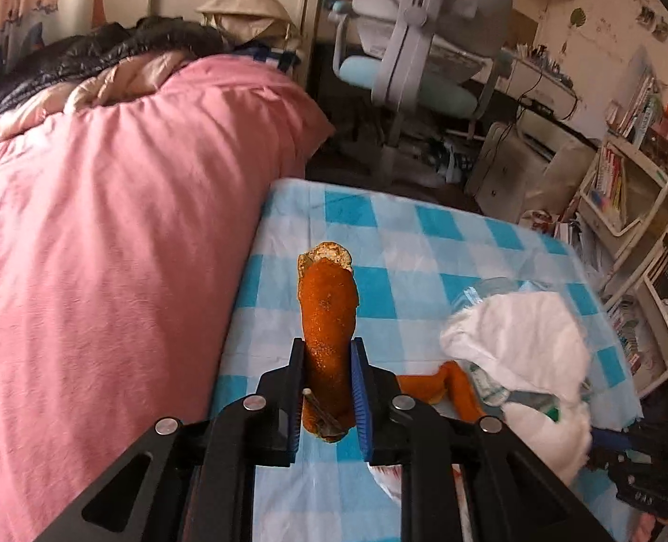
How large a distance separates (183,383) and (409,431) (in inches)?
5.22

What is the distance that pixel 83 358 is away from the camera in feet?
0.360

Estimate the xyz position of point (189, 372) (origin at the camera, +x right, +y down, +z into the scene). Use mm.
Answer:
(-86, 60, 150)

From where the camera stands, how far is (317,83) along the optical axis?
1.055 meters

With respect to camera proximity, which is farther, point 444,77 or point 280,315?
point 444,77

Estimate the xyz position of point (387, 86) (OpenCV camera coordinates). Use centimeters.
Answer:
(11.5, -38.5, 51.2)

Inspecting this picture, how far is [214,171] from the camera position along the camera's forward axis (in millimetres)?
254

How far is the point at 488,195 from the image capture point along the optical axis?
1170mm

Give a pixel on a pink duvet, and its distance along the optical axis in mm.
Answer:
(91, 228), 164 mm

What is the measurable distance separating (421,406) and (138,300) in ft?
0.536

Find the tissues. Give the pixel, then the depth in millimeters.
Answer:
(520, 331), 155 millimeters

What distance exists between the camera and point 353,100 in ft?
4.455

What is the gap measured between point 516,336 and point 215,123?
0.371 m

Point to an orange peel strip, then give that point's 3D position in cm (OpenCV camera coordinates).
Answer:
[329, 317], at (-0.2, 1.9, 12.2)

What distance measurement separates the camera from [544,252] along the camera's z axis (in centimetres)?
35.0

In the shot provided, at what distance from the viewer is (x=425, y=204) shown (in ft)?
1.180

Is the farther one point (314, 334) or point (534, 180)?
point (534, 180)

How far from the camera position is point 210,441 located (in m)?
0.061

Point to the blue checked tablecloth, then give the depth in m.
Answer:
[421, 251], 0.294 m

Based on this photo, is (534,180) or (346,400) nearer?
(346,400)

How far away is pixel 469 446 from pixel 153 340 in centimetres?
16.2

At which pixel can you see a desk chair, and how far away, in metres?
(416, 77), 0.482 metres
